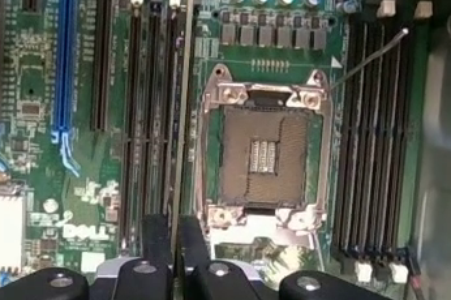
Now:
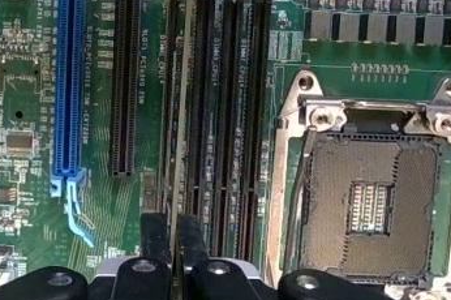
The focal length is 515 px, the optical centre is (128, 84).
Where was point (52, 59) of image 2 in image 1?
[53, 54]
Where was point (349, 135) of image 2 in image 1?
[249, 107]
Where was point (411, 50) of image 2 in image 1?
[290, 51]
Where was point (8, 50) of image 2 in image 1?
[24, 48]
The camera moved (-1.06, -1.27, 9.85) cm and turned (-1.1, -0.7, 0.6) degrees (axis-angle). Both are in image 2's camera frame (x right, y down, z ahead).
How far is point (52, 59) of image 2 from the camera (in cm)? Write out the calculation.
Match in image 1: (53, 54)
Lens distortion: small
Without the rotation = (53, 54) rotated by (1.1, 0.7, -0.6) degrees = (59, 45)
Shift in y = 45 - 59 = -14 px
Pixels from centre = 45 - 84 = -39 px
Depth = (focal length × move down - pixels from centre × move ahead) / shift = (515 × (-1.27) - (-39) × 9.85) / (-14) = (-654.05 - (-384.15)) / (-14) = -269.9 / (-14) = 19.3 cm
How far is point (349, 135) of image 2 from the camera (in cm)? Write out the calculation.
Match in image 1: (249, 107)
Lens distortion: small
Without the rotation = (249, 107) rotated by (1.1, 0.7, -0.6) degrees = (256, 96)
Shift in x = 256 - 349 = -93 px
Pixels from centre = 256 - 128 = 128 px
Depth = (focal length × move right - pixels from centre × move ahead) / shift = (515 × (-1.06) - 128 × 9.85) / (-93) = (-545.9 - 1260.8) / (-93) = -1806.7 / (-93) = 19.4 cm
